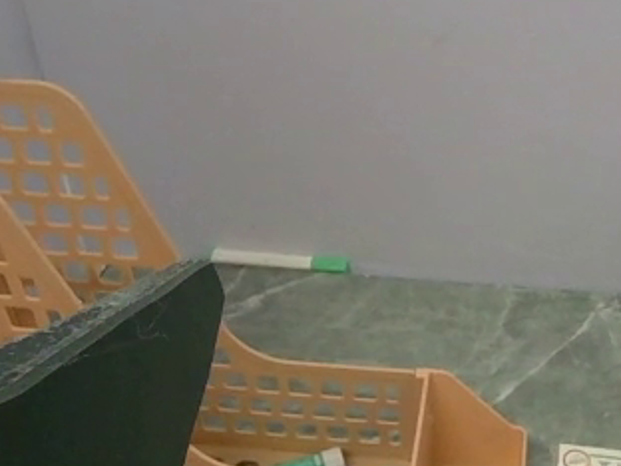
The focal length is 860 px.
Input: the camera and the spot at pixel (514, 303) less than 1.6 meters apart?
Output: Yep.
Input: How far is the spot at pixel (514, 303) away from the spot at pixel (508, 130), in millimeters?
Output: Roughly 146 millimeters.
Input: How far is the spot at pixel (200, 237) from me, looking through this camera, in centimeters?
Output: Roughly 77.7 centimeters.
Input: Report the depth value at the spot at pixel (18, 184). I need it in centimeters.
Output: Roughly 49.8 centimeters.
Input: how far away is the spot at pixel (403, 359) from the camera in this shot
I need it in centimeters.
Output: Roughly 65.4 centimeters.
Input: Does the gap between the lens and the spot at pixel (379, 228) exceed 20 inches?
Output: Yep.
